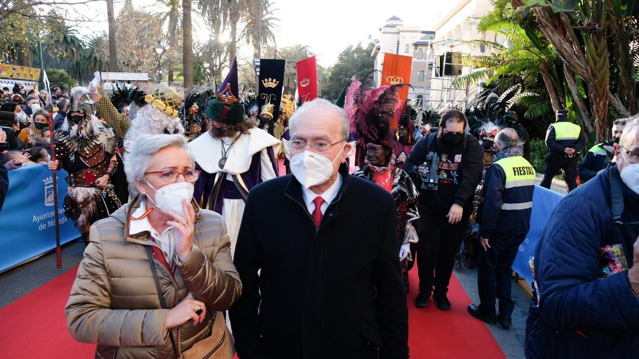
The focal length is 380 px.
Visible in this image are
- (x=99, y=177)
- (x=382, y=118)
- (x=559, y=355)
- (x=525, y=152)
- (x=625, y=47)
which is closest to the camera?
(x=559, y=355)

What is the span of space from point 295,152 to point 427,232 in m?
2.79

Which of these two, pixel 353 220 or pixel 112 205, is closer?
pixel 353 220

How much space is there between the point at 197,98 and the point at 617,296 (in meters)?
10.3

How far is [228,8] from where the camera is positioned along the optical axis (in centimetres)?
2352

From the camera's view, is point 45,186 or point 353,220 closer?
point 353,220

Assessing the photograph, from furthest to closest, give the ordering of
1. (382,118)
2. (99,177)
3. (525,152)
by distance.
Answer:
1. (525,152)
2. (99,177)
3. (382,118)

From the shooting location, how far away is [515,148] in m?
3.81

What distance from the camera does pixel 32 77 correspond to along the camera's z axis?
20438mm

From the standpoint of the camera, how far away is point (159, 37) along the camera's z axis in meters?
28.3

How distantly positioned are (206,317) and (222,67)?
27.6 meters

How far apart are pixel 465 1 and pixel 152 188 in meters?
31.4

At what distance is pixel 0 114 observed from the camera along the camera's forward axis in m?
3.20

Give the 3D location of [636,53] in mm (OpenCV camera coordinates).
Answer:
(8102, -3211, 9703)

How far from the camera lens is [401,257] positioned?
365 cm

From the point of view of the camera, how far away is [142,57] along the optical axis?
95.7ft

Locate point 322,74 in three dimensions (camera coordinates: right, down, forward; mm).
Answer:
(477, -14468, 52375)

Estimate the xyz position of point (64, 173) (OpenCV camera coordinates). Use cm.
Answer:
(-407, -9, 605)

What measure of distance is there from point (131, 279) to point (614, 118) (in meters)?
12.3

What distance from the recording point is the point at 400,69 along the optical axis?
6.45 m

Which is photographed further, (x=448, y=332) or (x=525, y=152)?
(x=525, y=152)

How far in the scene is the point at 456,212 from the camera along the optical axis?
3.83 metres

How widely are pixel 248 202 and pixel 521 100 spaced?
1498 cm
